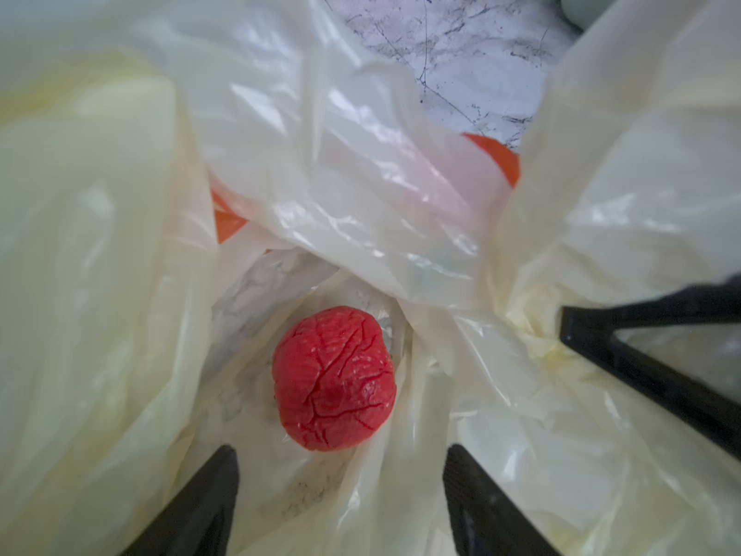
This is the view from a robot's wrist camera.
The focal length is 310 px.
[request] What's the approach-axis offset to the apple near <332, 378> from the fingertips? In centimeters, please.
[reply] 4.4
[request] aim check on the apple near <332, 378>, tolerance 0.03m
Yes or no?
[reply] yes
